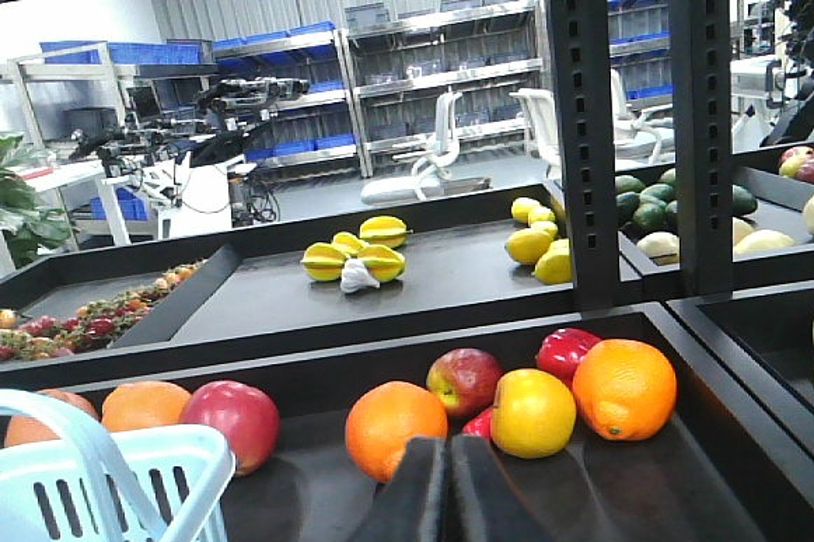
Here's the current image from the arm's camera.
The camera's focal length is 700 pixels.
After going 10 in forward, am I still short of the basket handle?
No.
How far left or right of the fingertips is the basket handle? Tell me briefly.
6.2 in to the left, approximately.
